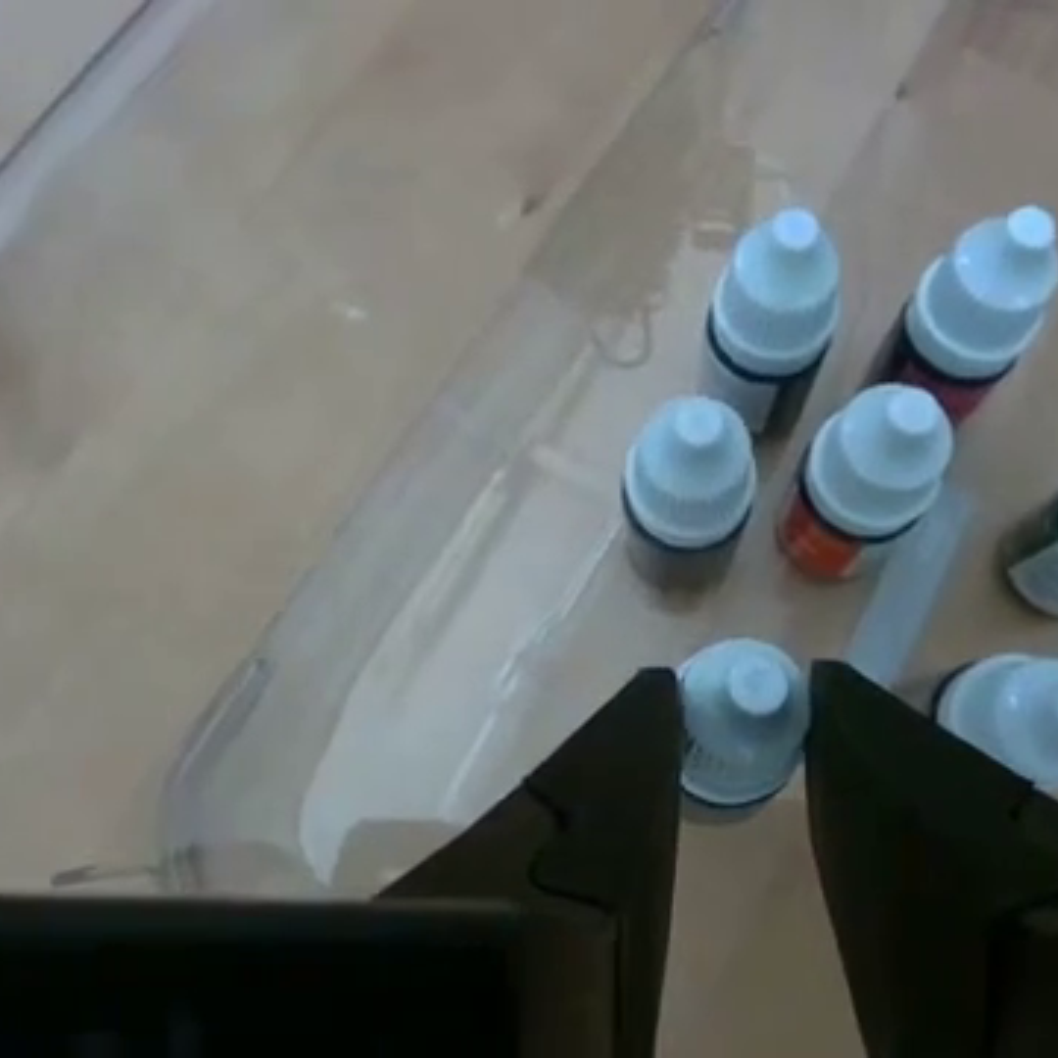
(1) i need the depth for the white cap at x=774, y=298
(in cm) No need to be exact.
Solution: It's about 12 centimeters away.
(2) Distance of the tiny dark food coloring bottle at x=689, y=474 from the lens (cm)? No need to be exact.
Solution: That's 12 centimeters.
